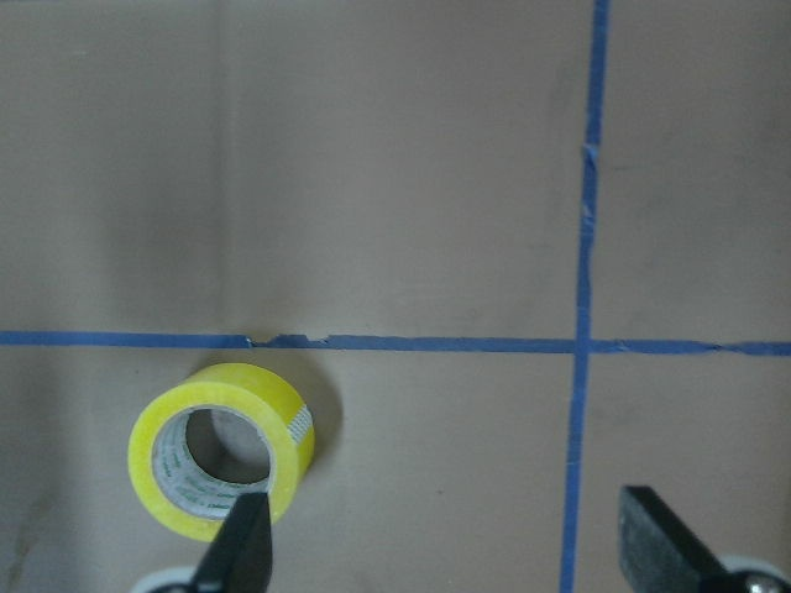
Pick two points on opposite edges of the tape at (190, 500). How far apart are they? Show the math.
True size: about 12.1 cm
Edges: (130, 476), (311, 424)
Apparent size = sqrt((311 - 130)^2 + (476 - 424)^2) = 188 px
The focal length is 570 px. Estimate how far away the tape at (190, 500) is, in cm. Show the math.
Depth = focal length * true size / apparent size = 570 * 12.1 / 188 = 36.7 cm
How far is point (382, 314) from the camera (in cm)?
39.6
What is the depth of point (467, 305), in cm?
39.1
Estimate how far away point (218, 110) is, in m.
0.383
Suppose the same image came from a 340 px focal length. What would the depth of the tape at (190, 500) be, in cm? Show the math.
Depth = focal length * true size / apparent size = 340 * 12.1 / 188 = 21.9 cm
